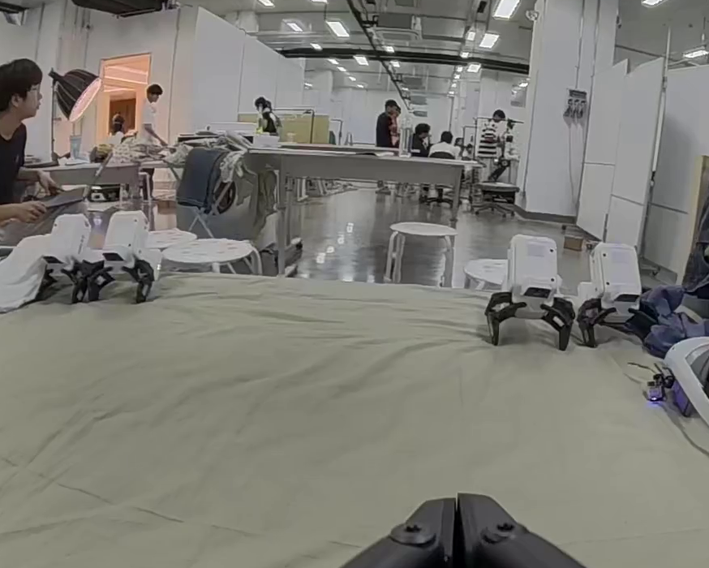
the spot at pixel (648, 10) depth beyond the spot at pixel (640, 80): 2.13 m
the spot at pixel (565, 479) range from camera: 0.41 m
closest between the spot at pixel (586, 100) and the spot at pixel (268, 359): the spot at pixel (268, 359)
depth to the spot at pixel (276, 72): 7.32 m
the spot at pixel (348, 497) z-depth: 0.40 m
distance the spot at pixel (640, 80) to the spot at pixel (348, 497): 4.30 m
